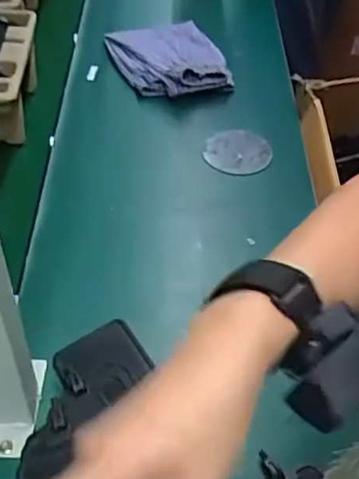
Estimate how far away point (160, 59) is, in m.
0.94
